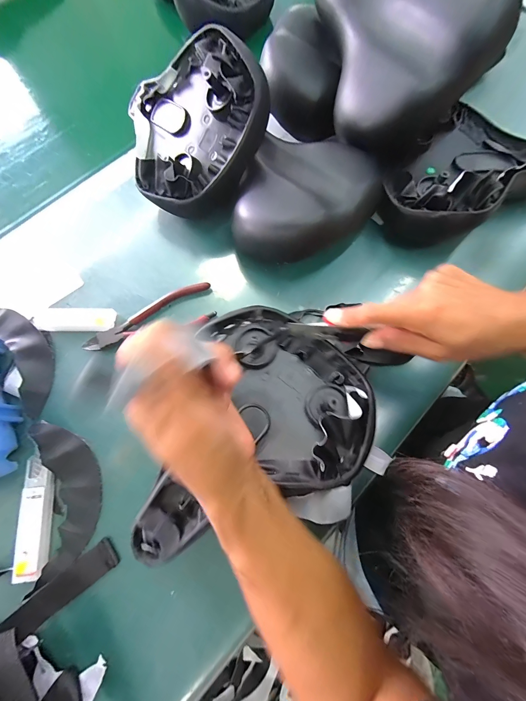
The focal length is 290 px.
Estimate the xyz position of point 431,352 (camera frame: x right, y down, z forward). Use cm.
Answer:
(13.4, 0.2, 22.8)

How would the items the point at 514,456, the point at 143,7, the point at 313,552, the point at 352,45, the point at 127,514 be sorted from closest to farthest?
the point at 514,456
the point at 313,552
the point at 127,514
the point at 352,45
the point at 143,7

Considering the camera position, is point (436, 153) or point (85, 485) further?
point (436, 153)

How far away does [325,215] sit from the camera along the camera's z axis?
0.305 meters

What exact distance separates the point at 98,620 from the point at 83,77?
3.735 feet

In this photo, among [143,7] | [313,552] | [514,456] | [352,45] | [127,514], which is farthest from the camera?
[143,7]

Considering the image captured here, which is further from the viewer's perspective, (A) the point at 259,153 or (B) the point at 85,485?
(A) the point at 259,153

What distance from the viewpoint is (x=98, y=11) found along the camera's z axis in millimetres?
670

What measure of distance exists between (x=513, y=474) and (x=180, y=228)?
402mm

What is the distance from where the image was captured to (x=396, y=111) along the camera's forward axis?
33.3 cm

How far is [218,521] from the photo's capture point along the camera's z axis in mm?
181

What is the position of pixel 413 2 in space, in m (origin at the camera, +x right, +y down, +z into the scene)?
(0.159, -0.369, 0.302)

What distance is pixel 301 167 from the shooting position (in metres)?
0.331

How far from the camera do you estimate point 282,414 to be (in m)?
0.270

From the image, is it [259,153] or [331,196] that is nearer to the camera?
[331,196]

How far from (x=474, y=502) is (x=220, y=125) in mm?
415

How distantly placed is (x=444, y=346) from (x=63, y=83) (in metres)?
1.103

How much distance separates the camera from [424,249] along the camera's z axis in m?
0.381

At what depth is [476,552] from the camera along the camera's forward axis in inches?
5.40

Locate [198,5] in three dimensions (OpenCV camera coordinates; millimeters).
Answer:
(-104, -559, 462)

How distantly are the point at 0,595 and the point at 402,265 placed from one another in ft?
1.872

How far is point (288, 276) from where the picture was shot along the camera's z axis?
14.35 inches

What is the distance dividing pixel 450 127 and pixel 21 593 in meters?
0.701
